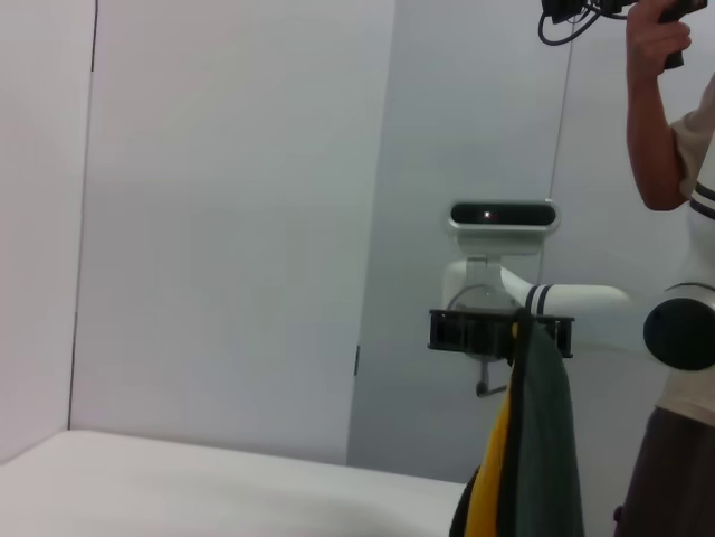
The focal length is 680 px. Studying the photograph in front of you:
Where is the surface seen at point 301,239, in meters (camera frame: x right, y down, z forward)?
(-0.066, -0.043, 0.918)

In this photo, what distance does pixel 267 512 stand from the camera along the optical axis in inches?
30.62

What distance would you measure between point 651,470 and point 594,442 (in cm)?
61.9

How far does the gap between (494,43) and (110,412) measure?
98.1cm

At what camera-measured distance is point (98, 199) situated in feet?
3.023

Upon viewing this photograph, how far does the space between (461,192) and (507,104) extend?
0.639ft

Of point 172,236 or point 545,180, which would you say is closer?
point 172,236

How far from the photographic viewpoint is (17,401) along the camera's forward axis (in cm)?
83.9

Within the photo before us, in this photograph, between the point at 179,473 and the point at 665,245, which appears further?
the point at 665,245

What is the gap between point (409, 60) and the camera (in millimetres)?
1390

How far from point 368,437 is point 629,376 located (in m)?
0.554

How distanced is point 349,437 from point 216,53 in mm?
550

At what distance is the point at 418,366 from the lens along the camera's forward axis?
1.436 metres

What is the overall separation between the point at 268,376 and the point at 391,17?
504 millimetres

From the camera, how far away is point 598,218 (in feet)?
4.533

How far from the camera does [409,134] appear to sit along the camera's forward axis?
140.0 cm

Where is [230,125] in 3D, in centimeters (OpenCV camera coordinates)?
(-15.8, -19.3, 90.2)

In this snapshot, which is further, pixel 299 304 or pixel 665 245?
pixel 665 245

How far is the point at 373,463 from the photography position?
1452 mm

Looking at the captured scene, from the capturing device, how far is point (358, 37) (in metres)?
0.876

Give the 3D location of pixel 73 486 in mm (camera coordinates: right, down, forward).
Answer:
(-320, 248, 794)
